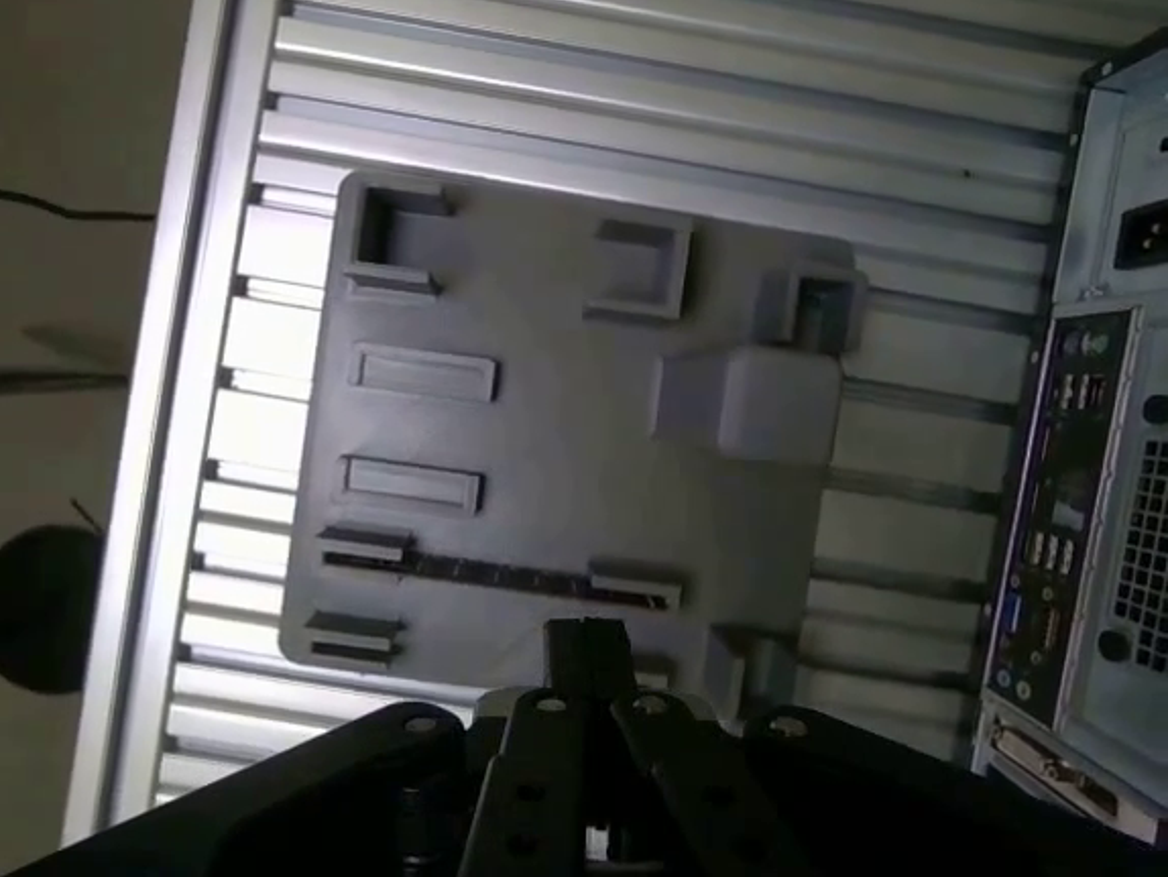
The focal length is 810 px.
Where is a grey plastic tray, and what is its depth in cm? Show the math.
Location: (560, 430)
Opposite edges: (309, 412), (821, 482)
Span in the image = √((821 − 309)² + (482 − 412)²) = 517 px
Actual span ≈ 21.6 cm
Depth = focal length × actual span ÷ span in the image = 810 × 21.6 ÷ 517 = 33.8 cm
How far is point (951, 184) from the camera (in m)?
0.340
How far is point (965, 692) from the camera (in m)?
0.345
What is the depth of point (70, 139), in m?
1.143
